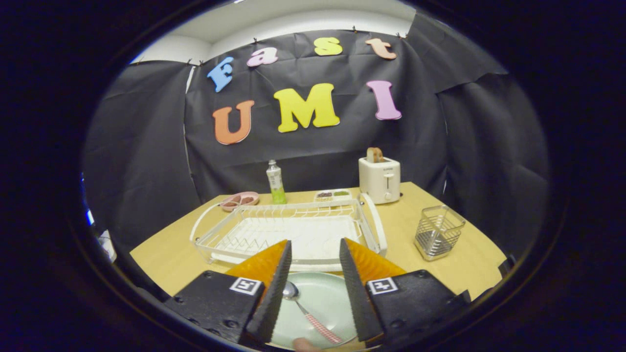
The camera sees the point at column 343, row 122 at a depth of 32.4 inches.
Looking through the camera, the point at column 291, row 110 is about 32.7 inches away.
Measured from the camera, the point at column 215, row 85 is 30.5 inches away.
